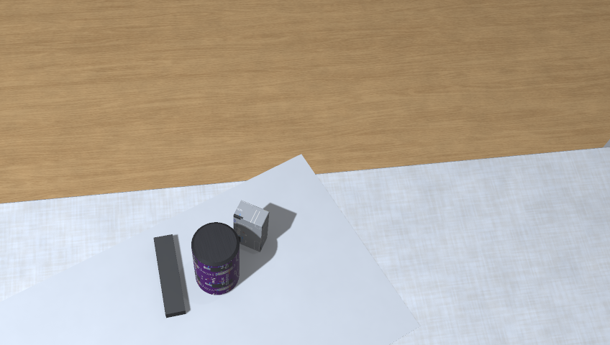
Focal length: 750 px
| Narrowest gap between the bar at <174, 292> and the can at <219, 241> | 23 mm |
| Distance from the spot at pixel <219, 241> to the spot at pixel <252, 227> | 75 mm |
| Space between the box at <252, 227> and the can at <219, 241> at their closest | 27 mm |
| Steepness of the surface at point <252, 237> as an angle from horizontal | 90 degrees |
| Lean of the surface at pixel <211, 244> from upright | 90 degrees |
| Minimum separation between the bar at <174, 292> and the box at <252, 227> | 90 mm |
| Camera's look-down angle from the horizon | 61 degrees |
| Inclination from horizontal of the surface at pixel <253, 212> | 0 degrees |
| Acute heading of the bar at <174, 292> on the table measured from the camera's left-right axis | 77 degrees |
